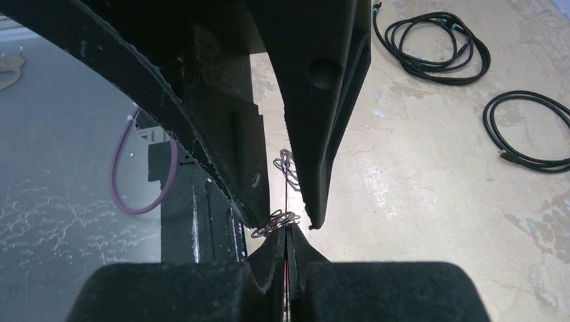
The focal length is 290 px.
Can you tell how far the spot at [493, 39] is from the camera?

0.57 m

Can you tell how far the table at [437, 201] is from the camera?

0.42 m

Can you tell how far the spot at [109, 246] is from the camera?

0.39 m

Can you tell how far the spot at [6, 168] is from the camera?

0.45 m

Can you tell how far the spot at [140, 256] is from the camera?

0.39 m

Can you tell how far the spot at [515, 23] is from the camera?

0.59 m

